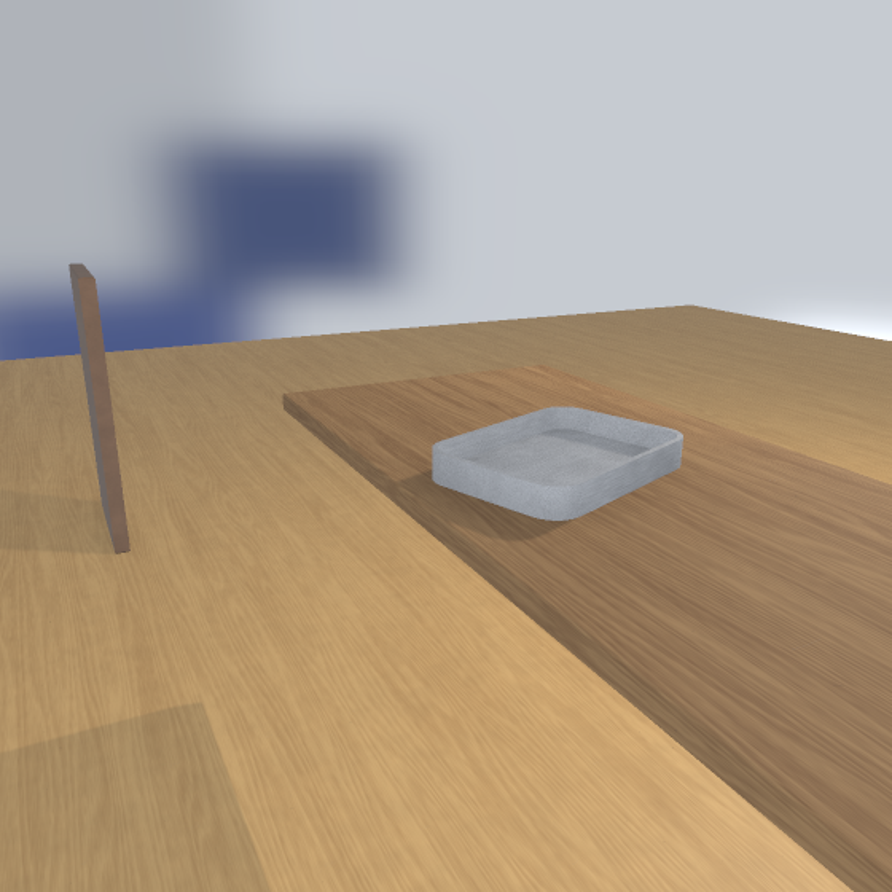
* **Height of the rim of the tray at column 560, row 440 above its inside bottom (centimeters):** 3.1
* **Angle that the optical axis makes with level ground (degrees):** 18
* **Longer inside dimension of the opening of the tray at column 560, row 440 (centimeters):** 26.9
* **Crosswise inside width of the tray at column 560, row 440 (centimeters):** 19.4
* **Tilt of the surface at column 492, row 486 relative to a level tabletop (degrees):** 90
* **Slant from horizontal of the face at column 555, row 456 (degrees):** 0
